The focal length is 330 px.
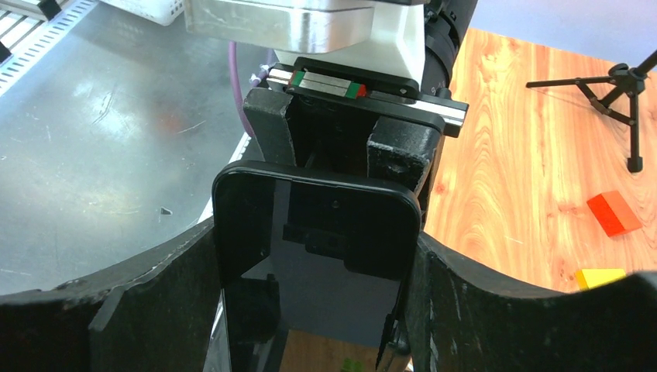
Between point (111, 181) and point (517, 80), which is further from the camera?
point (517, 80)

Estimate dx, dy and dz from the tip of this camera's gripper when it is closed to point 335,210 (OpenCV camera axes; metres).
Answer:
(0.009, -0.010, -0.042)

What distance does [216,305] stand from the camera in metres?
0.130

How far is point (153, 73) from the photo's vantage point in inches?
18.98

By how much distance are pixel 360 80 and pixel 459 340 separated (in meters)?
0.090

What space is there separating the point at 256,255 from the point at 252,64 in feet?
1.460

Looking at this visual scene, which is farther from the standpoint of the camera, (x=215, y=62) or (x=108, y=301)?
(x=215, y=62)

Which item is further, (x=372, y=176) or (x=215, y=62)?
(x=215, y=62)

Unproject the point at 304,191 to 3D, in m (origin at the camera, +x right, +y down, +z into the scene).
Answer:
(-0.006, 0.002, 0.105)

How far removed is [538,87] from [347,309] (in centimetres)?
55.4

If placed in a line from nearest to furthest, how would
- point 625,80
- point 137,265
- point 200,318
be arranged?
point 137,265 → point 200,318 → point 625,80

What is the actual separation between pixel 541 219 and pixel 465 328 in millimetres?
419

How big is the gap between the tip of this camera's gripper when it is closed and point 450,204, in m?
0.312

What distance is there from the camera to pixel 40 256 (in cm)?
35.0

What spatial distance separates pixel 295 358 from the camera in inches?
5.79

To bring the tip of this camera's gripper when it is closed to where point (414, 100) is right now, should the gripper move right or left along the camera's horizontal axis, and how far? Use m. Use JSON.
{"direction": "right", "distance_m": 0.038}

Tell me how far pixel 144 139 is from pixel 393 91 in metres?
0.401

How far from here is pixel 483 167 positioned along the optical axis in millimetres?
445

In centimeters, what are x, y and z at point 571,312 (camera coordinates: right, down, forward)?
(3.2, 1.7, 4.3)

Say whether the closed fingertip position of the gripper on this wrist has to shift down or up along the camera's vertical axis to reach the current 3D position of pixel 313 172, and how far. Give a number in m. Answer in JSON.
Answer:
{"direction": "up", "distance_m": 0.022}

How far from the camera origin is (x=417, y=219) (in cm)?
10.5

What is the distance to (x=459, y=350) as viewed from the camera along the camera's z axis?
7.3cm

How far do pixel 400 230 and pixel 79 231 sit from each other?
0.395 m

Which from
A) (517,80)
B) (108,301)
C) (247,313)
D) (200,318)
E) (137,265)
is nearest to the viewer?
(108,301)

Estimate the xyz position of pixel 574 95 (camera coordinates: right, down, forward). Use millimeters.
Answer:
(394, -140, 520)

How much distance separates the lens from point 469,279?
3.01 inches

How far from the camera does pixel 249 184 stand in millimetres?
108
